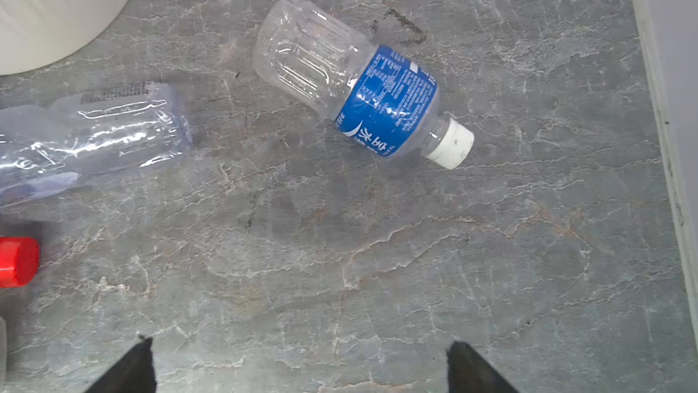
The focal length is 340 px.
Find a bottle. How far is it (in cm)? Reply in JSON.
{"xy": [364, 87], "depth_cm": 22.2}
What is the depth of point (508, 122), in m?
0.292
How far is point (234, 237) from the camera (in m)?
0.254
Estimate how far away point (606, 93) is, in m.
0.305
